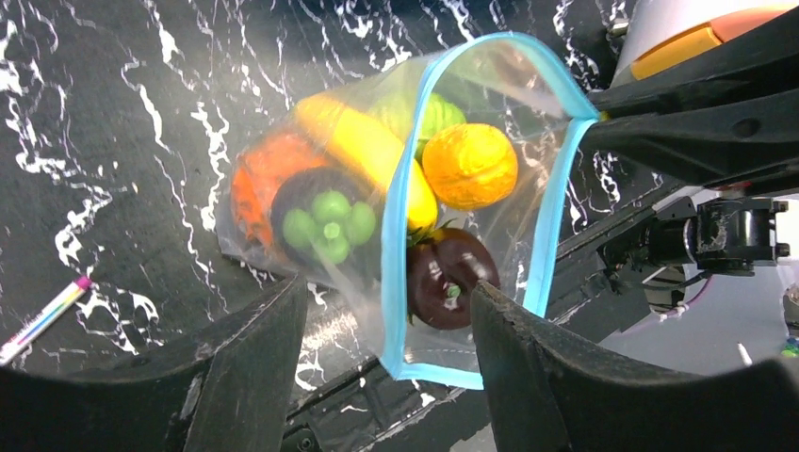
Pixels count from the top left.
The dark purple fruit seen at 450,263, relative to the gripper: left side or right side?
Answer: right
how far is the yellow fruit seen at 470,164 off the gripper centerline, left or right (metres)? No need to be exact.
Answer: right: 0.05
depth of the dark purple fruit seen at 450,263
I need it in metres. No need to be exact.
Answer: 0.24
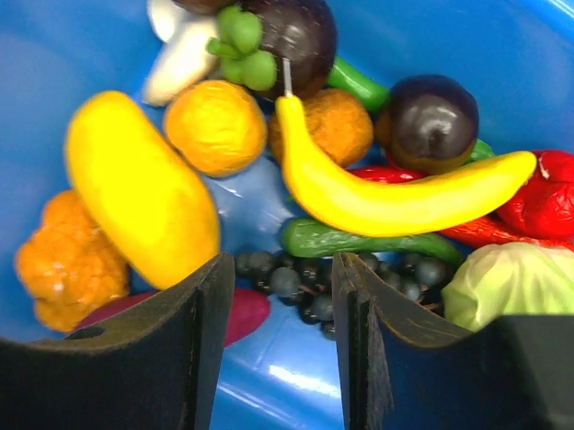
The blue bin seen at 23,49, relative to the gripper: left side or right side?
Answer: left
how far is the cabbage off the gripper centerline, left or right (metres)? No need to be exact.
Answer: right: 0.13
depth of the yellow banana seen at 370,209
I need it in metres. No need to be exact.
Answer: 0.22
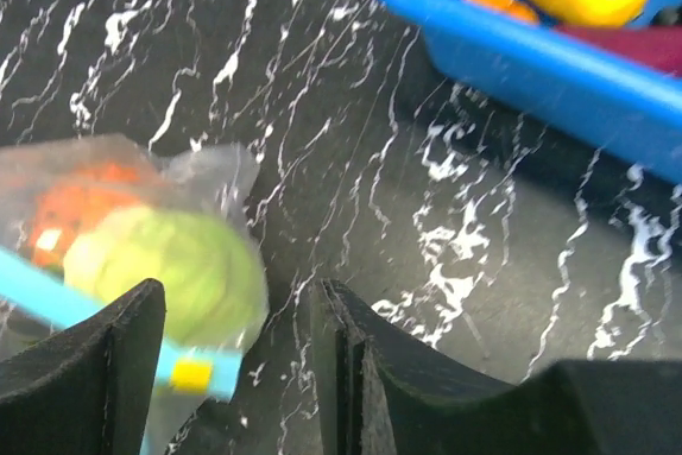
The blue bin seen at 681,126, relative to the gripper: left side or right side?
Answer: right
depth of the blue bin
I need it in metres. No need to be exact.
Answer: 0.21
